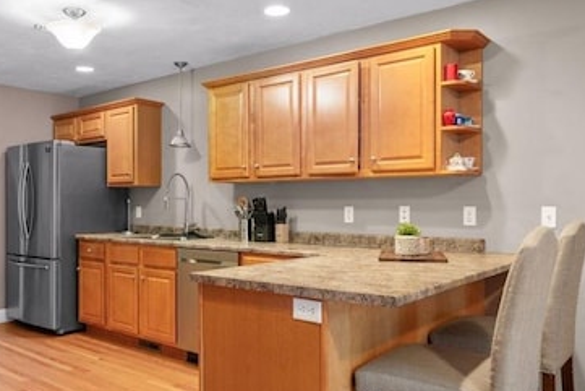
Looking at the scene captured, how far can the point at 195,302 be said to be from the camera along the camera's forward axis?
3.93 meters

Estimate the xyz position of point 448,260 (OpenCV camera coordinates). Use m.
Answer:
(0.80, 0.34, 2.96)

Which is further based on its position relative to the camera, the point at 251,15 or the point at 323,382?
the point at 251,15

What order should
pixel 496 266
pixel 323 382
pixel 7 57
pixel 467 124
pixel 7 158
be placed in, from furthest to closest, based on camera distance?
pixel 7 158
pixel 7 57
pixel 467 124
pixel 496 266
pixel 323 382

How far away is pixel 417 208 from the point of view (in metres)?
3.66

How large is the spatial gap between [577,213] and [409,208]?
947mm

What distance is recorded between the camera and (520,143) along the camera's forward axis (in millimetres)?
3298

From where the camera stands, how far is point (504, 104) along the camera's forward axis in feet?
11.0

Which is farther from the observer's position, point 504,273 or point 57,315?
point 57,315

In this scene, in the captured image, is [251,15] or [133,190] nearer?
[251,15]

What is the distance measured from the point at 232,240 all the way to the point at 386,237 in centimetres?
128

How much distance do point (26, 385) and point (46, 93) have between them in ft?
11.1

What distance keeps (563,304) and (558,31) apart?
5.17ft

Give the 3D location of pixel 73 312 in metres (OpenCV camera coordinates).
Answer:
(-2.05, 1.09, 4.81)

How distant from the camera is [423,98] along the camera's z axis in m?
3.30

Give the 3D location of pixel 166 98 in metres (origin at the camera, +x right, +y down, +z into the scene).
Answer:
(-1.23, -0.94, 5.09)

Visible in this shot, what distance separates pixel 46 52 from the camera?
417 centimetres

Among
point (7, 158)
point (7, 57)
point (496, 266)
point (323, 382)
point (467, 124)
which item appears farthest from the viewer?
point (7, 158)

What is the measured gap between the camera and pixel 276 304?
1974 millimetres

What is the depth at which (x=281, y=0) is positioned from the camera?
3.32m

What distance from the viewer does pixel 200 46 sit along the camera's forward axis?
421cm

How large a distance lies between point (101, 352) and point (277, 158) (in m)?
2.12

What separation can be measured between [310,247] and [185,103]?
1.99 metres
